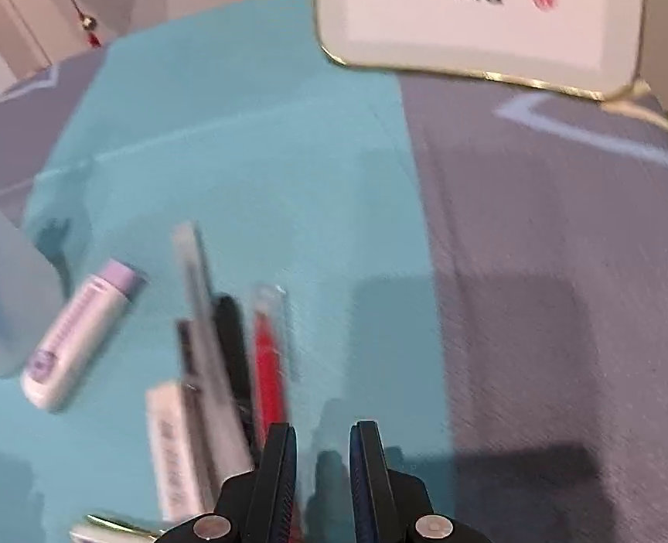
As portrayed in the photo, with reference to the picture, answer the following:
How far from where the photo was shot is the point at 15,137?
344mm

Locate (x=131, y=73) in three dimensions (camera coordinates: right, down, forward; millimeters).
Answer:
(-165, -167, 345)

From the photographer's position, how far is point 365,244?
207mm

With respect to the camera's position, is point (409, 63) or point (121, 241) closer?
point (121, 241)

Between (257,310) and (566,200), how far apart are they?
147mm

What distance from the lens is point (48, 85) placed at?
38.4 cm

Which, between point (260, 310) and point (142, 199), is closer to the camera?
point (260, 310)

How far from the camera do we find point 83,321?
19.6 cm

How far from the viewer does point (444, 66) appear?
25.7 cm

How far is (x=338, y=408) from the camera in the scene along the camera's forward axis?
0.17 metres

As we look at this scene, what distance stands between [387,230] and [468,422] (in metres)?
0.09

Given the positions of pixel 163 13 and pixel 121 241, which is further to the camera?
pixel 163 13

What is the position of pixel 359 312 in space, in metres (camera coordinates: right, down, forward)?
(0.010, 0.016, 0.189)

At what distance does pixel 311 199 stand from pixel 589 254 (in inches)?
5.12

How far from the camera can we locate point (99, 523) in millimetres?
155

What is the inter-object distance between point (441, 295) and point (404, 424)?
2.12 inches

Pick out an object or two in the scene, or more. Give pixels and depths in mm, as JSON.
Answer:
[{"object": "pens", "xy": [237, 373], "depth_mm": 177}]

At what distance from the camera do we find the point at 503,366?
0.544 ft
